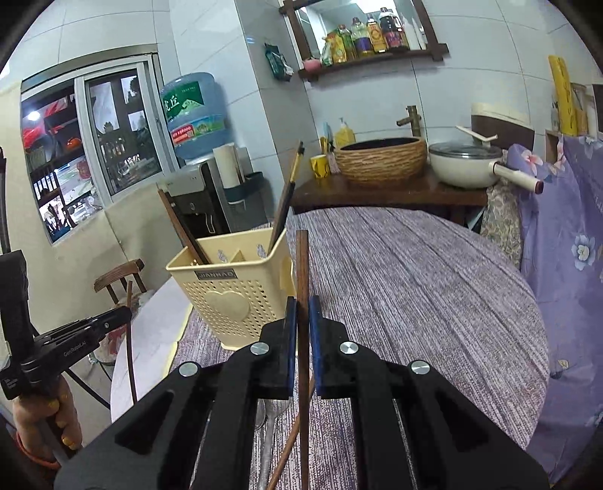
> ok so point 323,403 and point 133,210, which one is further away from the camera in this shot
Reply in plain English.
Depth comparison of point 323,403 and point 133,210: the farther is point 133,210.
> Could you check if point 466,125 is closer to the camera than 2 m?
Yes.
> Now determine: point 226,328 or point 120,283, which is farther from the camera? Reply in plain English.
Of point 226,328 and point 120,283, the more remote from the camera is point 120,283.
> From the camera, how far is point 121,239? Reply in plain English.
The picture puts point 121,239 at a depth of 0.796 m.
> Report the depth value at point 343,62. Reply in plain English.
Point 343,62 appears at a camera distance of 0.820 m.
